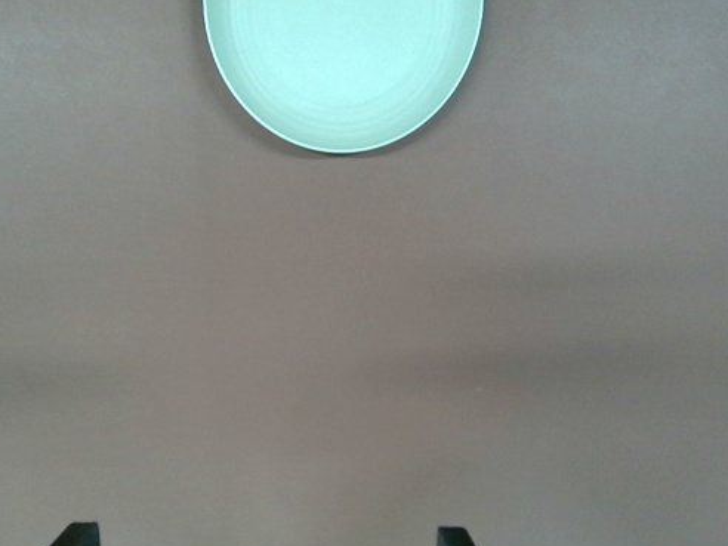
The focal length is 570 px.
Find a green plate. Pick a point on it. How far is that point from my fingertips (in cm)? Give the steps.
Where the fingertips would meet: pixel (273, 539), depth: about 16.4 cm
Green plate: pixel (342, 56), depth: about 48.3 cm
Ahead = object depth - fingertip depth = 48.3 - 16.4 = 31.9 cm
Right of the fingertips: about 3.7 cm
Down from the fingertips: about -29.2 cm
Straight-line distance = sqrt(ahead^2 + right^2 + down^2) = sqrt(31.9^2 + 3.7^2 + (-29.2)^2) = 43.4 cm
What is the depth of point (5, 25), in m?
0.478
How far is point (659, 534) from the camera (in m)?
0.650
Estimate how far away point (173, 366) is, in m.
0.578
